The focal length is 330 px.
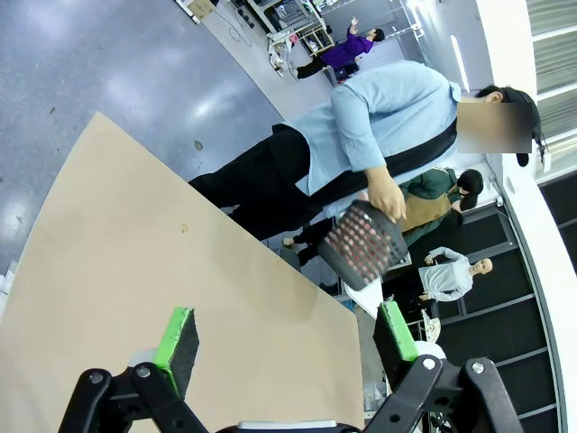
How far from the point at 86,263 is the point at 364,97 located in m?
0.695

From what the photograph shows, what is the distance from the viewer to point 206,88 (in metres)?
2.403

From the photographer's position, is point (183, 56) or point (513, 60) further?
point (513, 60)

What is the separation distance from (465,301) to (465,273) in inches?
72.64

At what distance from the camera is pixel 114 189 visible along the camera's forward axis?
1.565 ft

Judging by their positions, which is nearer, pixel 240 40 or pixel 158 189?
pixel 158 189

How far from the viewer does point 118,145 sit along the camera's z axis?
503 mm

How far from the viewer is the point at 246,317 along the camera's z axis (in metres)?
0.679

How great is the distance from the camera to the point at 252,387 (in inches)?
24.24

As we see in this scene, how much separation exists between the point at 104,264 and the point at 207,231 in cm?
25.8

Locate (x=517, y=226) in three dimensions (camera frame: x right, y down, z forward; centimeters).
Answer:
(361.5, 8.0, 425.1)

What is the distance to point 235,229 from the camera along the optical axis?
744 millimetres

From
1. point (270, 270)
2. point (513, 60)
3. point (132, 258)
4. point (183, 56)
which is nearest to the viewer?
point (132, 258)

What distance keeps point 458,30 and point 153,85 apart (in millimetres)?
3845

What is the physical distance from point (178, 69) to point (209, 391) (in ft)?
7.372

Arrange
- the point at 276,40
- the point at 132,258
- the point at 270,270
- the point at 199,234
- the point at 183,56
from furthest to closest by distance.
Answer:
the point at 276,40 → the point at 183,56 → the point at 270,270 → the point at 199,234 → the point at 132,258

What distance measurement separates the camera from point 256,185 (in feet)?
3.139

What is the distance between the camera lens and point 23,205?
100.4 centimetres

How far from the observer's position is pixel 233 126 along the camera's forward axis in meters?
2.599

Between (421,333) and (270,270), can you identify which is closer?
(270,270)

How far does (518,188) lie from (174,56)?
5.178 metres

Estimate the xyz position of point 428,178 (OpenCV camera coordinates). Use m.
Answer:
(0.978, -0.301, 2.103)

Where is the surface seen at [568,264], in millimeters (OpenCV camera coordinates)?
(4026, 615, 3392)
